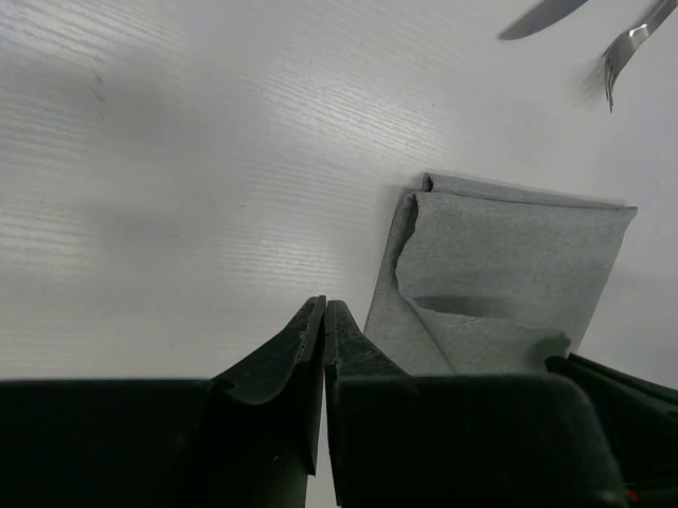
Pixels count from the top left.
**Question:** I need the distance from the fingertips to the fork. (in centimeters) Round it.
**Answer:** 31 centimetres.

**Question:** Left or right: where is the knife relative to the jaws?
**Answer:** That's right.

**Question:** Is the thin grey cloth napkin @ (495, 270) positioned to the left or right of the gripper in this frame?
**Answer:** Hmm, right.

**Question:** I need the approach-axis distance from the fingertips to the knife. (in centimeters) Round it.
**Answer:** It's 21 centimetres.

